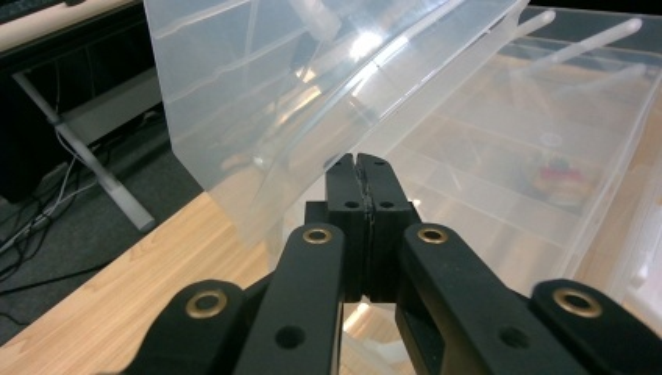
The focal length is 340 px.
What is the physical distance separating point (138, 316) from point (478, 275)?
36.2 centimetres

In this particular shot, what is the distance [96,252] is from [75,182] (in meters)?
0.547

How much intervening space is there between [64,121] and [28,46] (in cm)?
62.0

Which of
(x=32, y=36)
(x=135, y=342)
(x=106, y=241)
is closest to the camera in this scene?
(x=135, y=342)

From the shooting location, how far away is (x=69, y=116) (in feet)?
4.301

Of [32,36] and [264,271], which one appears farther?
[32,36]

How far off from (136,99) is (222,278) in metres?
1.421

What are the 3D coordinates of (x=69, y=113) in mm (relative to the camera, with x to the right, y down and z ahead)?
(-1030, -294, 1322)

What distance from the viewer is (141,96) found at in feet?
4.839

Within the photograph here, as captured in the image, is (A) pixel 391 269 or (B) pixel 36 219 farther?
(B) pixel 36 219

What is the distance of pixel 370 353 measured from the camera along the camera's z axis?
27.1 centimetres

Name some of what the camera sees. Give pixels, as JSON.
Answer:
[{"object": "raised lid", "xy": [313, 94]}]

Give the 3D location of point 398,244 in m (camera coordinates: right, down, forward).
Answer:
(0.018, 0.015, 0.088)

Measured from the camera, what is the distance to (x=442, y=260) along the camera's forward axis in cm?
7.0

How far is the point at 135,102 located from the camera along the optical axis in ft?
4.801

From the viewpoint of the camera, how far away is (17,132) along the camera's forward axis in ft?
4.931

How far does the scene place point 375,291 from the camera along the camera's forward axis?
9.2cm

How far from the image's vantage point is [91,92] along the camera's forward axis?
1.561m
